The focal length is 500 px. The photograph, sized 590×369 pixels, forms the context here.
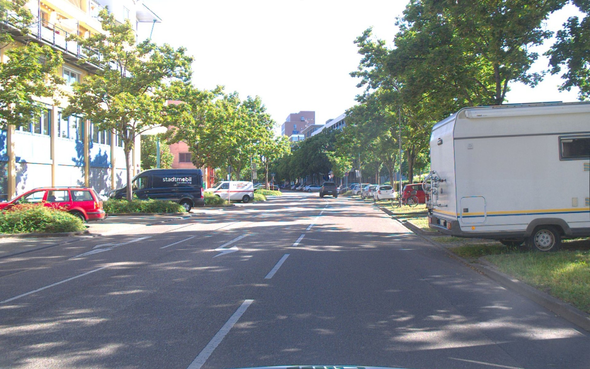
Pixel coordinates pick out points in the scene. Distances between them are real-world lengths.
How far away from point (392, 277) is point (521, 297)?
211 centimetres

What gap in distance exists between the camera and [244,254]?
11112 millimetres

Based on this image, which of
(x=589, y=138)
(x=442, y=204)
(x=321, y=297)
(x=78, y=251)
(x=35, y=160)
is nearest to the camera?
(x=321, y=297)

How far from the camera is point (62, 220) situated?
53.9 feet

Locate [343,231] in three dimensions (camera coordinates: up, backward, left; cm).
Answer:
(-159, -1656, -144)

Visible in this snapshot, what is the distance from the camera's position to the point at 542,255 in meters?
9.57

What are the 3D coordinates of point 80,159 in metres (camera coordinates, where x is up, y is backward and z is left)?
(1.47, -34.16, 15.10)

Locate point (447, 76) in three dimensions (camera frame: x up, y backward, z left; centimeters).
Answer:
(287, -1420, -423)

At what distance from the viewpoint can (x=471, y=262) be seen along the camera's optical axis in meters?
9.87

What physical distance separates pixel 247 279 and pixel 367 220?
14427mm

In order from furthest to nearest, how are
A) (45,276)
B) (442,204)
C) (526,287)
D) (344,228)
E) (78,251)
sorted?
1. (344,228)
2. (78,251)
3. (442,204)
4. (45,276)
5. (526,287)

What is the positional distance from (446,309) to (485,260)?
3648 millimetres

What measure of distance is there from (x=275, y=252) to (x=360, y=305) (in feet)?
16.7

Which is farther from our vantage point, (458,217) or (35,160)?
(35,160)

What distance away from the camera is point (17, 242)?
14611mm

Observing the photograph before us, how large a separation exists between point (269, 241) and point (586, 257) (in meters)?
7.63

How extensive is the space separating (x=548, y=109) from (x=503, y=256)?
2.99 m

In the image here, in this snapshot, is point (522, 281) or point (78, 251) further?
point (78, 251)

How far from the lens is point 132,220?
2301 centimetres

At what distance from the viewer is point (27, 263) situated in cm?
1108

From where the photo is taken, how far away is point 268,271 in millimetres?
8779

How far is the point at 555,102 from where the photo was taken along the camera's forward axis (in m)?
10.1

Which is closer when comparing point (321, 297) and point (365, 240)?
point (321, 297)
